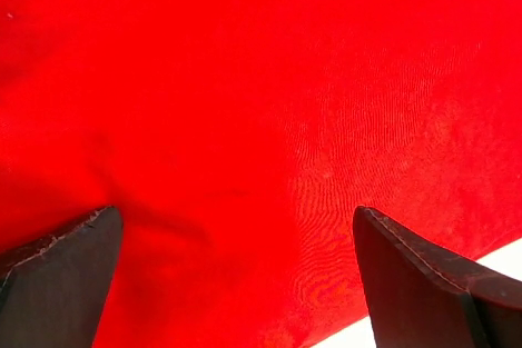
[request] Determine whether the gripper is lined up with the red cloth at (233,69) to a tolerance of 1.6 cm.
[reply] No
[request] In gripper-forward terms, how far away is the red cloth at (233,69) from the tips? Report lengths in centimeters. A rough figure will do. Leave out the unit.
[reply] 4
